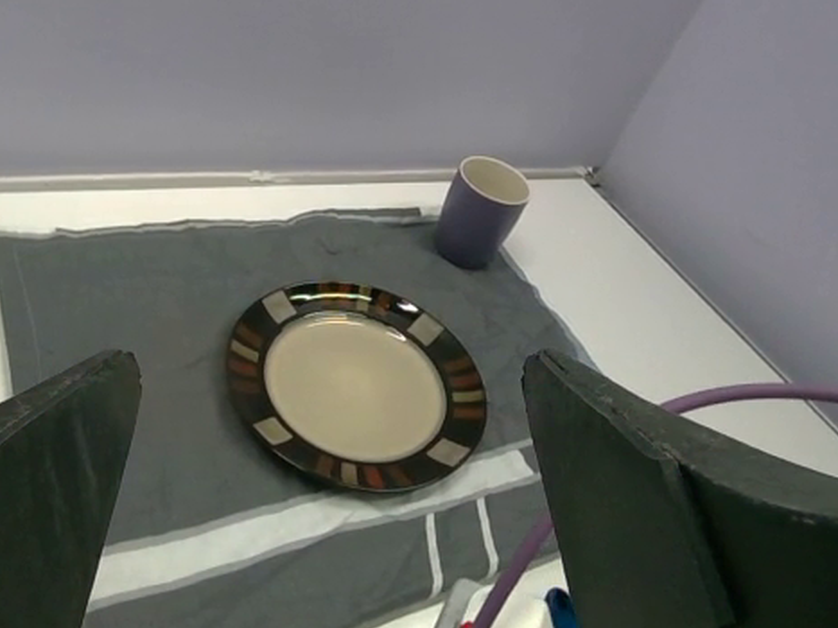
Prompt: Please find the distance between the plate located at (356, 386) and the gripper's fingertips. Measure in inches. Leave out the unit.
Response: 17.6

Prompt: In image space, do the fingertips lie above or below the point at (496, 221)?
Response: below

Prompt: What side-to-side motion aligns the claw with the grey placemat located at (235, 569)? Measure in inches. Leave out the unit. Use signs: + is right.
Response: -2.9

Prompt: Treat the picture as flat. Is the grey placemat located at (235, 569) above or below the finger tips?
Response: below

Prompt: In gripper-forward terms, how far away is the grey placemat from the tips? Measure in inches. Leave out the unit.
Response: 2.3

